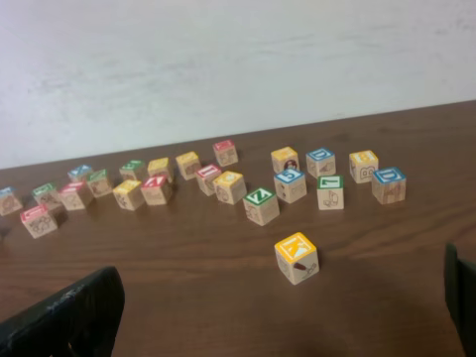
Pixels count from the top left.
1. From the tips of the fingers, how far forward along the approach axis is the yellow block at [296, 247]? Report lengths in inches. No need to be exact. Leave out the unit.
7
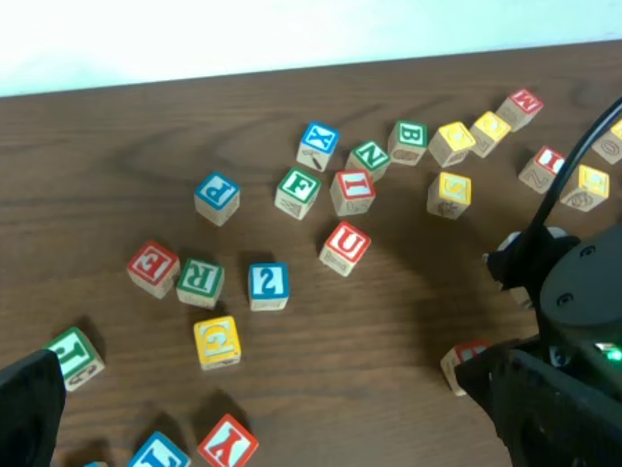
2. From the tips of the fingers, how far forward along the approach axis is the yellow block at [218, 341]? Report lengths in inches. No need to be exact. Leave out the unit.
7
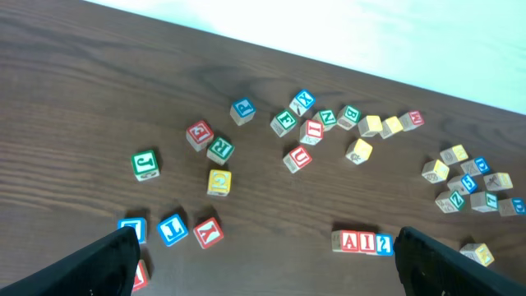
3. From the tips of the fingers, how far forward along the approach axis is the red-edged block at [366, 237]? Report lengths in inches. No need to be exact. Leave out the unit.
9
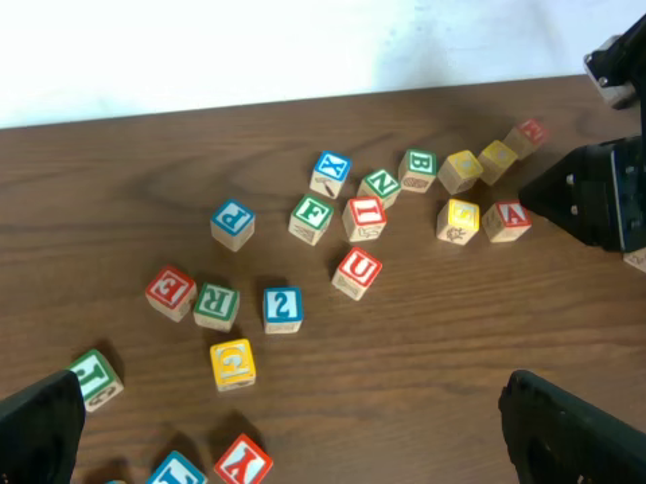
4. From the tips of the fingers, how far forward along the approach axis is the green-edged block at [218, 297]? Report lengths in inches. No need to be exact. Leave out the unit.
9
